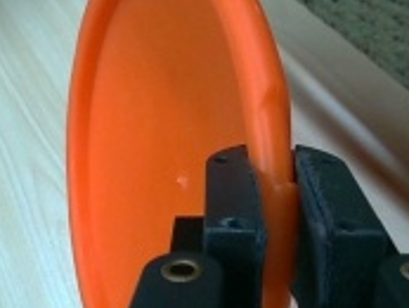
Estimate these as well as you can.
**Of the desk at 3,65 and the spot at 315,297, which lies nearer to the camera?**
The spot at 315,297, I think.

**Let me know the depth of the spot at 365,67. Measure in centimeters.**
I'd say 25.5 centimeters.

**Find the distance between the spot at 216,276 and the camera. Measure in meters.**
It's about 0.070 meters away.

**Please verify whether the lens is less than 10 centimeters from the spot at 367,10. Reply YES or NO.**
NO.

